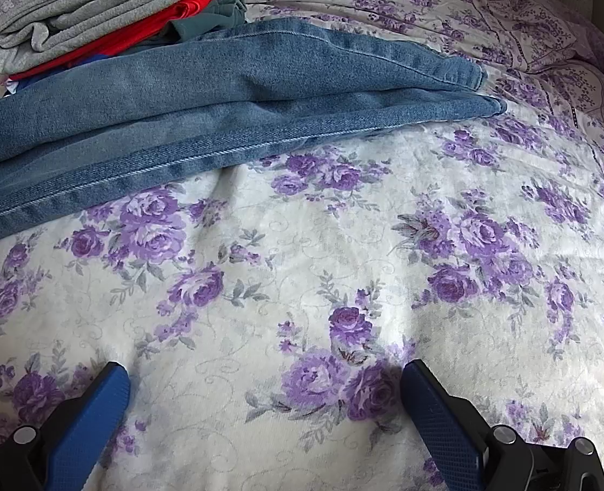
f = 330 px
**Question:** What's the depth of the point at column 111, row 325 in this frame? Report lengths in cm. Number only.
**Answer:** 10.4

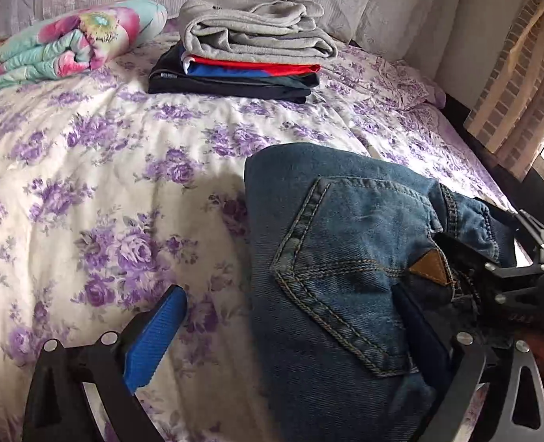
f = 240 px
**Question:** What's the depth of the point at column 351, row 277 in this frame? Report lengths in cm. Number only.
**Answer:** 9.2

